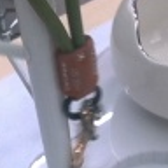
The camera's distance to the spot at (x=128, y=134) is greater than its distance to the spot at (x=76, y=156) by 4.6 cm.
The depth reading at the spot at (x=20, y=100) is 37.3 cm.
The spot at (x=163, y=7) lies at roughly 32.1 cm from the camera.
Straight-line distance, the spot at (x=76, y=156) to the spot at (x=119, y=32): 9.8 cm.
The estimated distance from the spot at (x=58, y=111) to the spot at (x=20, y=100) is 14.6 cm.
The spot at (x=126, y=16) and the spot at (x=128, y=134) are 9.5 cm apart.
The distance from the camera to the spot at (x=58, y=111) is 23.5 cm.
